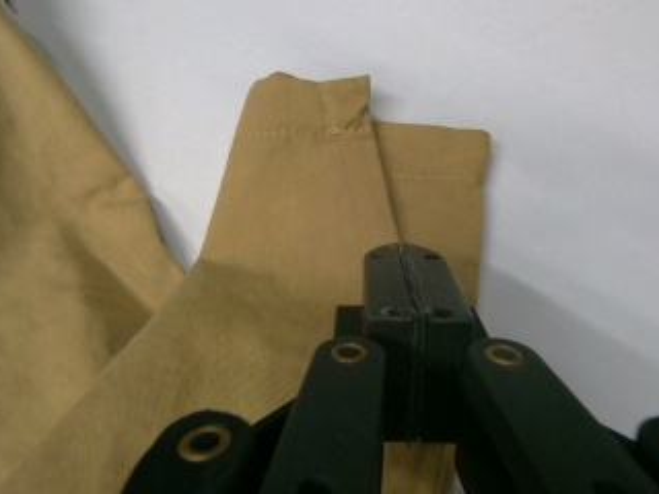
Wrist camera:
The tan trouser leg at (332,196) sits 0.13 metres from the camera.
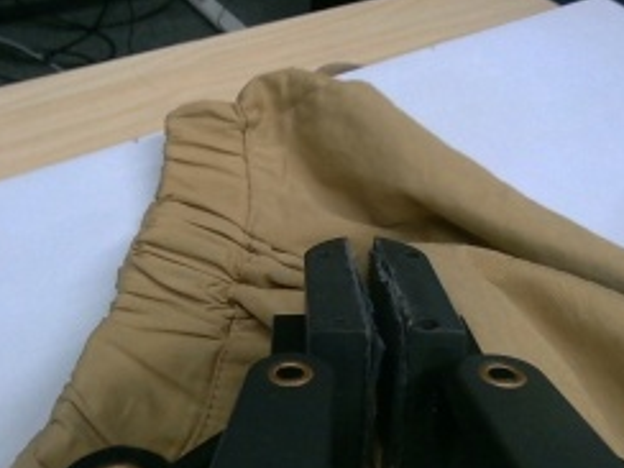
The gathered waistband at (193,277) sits 0.19 metres from the camera.
